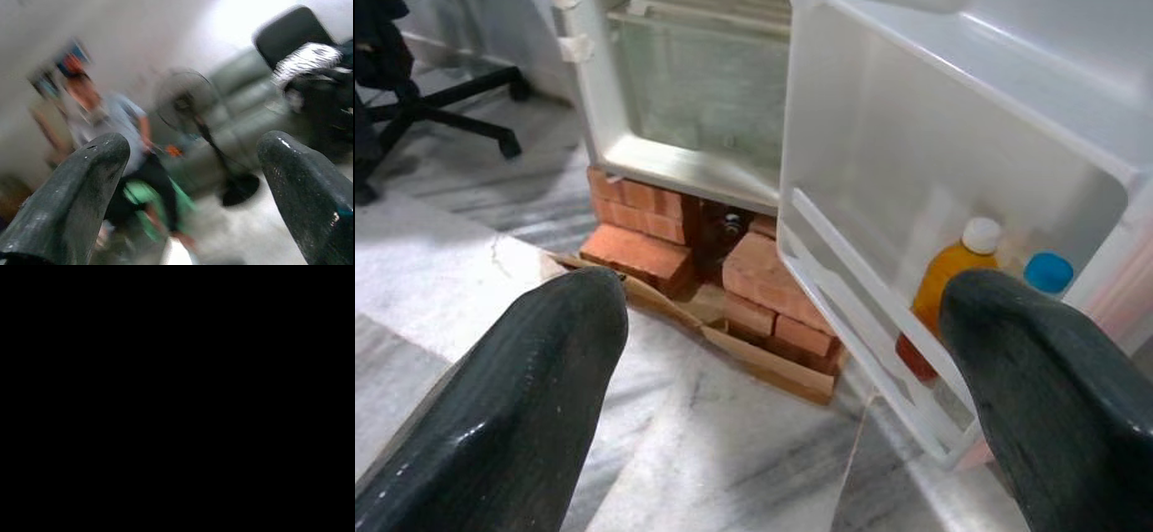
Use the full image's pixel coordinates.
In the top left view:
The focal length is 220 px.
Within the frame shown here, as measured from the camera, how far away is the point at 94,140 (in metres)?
0.090

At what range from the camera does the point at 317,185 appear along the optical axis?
0.063m

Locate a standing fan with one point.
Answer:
(187,99)

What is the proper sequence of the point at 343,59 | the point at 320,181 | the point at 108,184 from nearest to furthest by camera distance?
the point at 320,181 → the point at 108,184 → the point at 343,59

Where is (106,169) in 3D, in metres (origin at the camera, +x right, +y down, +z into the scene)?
(-0.025, 0.014, 0.079)

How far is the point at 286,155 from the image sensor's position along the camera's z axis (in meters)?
0.080

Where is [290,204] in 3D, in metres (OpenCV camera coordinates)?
(0.040, 0.026, 0.078)

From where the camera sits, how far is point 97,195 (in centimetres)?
7.3

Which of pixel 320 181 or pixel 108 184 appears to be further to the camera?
pixel 108 184

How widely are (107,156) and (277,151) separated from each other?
0.208ft

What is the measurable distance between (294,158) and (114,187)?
0.230ft

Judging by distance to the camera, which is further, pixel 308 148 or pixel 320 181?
pixel 308 148

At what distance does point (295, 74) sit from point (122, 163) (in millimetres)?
1083

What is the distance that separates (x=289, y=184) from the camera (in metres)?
0.075

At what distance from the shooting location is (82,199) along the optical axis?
0.208ft

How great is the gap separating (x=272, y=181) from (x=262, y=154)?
0.040 ft

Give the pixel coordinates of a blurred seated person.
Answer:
(122, 117)

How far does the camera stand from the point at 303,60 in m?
0.981

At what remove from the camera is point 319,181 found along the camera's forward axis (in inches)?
2.49
